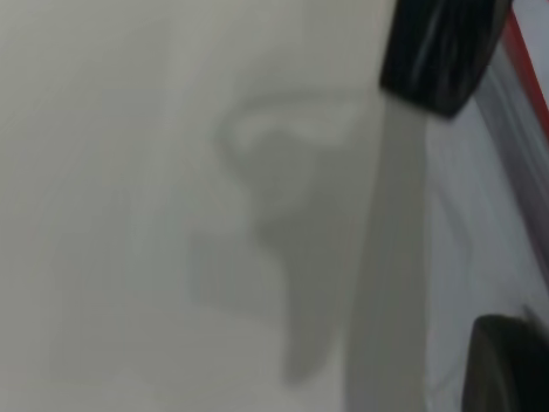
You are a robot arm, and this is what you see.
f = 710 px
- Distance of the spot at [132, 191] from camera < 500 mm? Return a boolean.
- True
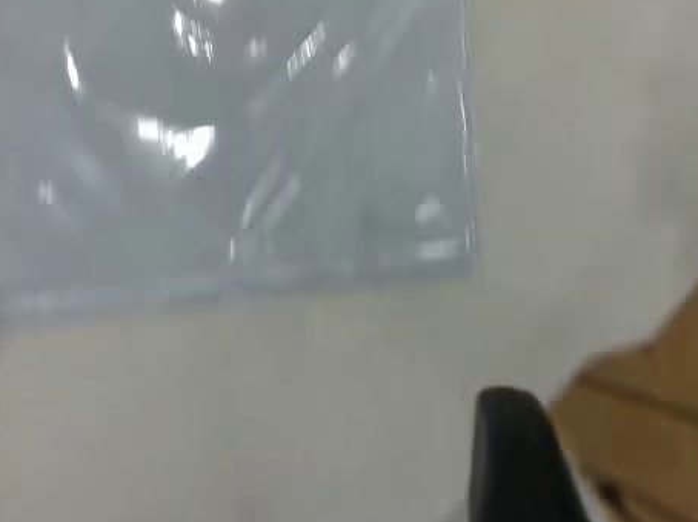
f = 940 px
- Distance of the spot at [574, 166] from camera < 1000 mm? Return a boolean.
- True
